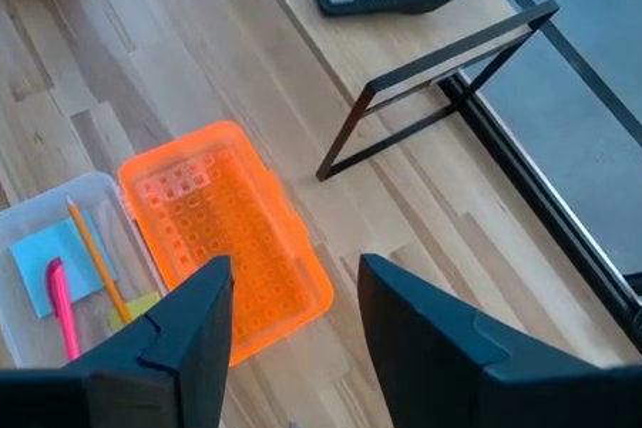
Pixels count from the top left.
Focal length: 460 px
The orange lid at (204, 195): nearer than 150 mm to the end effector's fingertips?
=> No
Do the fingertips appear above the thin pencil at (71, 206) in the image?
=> No
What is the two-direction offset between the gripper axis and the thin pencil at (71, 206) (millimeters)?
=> Left: 190 mm, down: 110 mm
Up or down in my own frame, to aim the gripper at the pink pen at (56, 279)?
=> Down
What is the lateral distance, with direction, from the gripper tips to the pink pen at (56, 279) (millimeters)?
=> Left: 194 mm
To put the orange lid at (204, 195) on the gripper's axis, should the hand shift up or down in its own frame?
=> Down
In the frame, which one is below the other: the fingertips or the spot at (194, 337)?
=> The spot at (194, 337)
